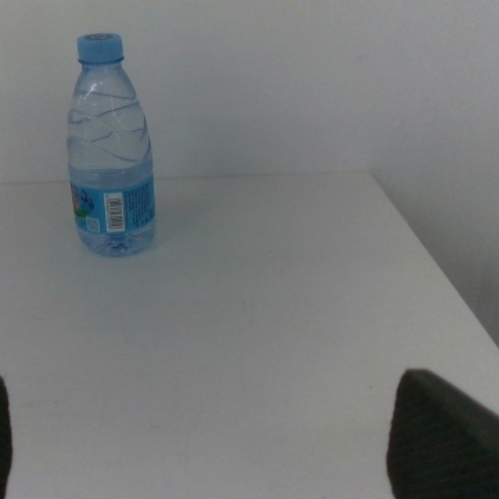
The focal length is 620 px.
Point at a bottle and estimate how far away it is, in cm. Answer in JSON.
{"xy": [107, 143], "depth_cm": 46.2}
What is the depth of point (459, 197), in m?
0.659
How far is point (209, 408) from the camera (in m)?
0.352
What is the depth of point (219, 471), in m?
0.313
